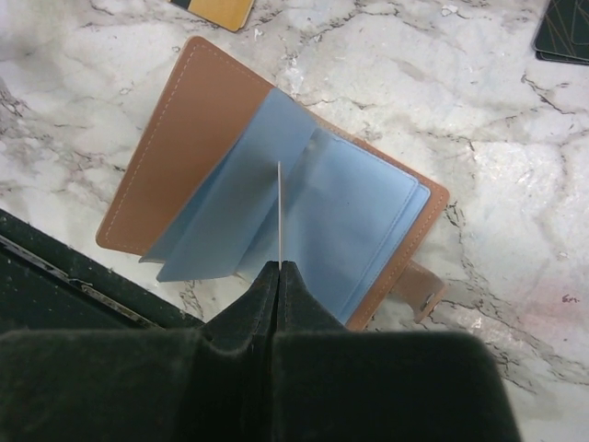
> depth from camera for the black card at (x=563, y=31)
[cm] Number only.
16.6
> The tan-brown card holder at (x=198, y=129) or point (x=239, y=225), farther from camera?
point (x=239, y=225)
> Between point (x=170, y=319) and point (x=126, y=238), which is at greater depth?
point (x=170, y=319)
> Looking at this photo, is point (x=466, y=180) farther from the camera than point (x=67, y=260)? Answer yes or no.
No.
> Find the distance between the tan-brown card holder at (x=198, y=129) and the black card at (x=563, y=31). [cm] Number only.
17.5
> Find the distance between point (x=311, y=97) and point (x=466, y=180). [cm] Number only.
9.3
